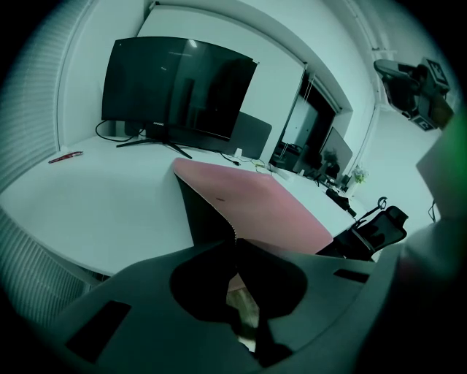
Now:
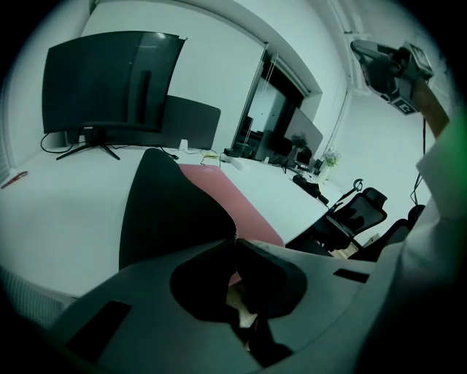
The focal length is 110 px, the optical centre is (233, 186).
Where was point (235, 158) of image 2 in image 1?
[280, 169]
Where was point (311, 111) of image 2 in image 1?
[342, 128]
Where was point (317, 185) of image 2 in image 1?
[347, 199]
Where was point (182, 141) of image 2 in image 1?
[238, 149]
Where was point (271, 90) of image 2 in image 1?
[307, 106]
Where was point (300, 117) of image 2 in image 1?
[332, 133]
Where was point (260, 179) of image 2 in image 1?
[302, 189]
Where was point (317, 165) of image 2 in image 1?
[344, 181]
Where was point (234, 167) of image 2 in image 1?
[280, 177]
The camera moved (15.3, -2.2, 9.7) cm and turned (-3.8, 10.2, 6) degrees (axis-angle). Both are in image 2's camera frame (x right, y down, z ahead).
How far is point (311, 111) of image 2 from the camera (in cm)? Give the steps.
In image 1: (342, 128)
Lens distortion: too large to triangulate
Depth by eye ≈ 106.8 cm
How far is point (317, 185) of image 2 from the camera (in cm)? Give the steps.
In image 1: (347, 199)
Lens distortion: too large to triangulate
Depth by eye ≈ 58.7 cm
